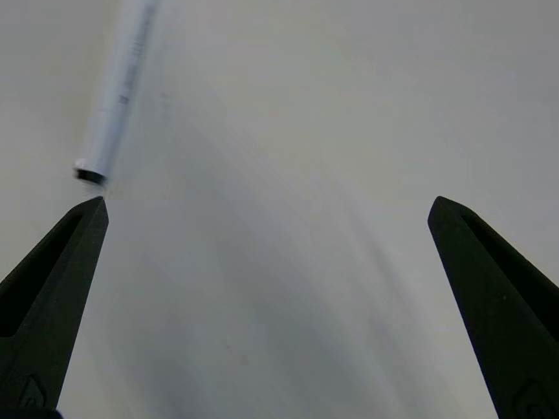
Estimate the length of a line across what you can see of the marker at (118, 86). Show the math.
Physical size ≈ 2.1 cm
Edge pixels: (101, 81), (135, 91)
Size in pixels = √((135 − 101)² + (91 − 81)²) = 35 px
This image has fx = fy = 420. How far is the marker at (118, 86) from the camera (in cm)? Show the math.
Distance from the camera = focal length × physical size / size in pixels = 420 × 2.1 / 35 = 25.2 cm
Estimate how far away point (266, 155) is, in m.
0.22
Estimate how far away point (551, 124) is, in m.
0.21
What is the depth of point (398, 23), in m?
0.24
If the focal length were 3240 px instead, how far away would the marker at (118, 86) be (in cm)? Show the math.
Distance from the camera = focal length × physical size / size in pixels = 3240 × 2.1 / 35 = 194.4 cm
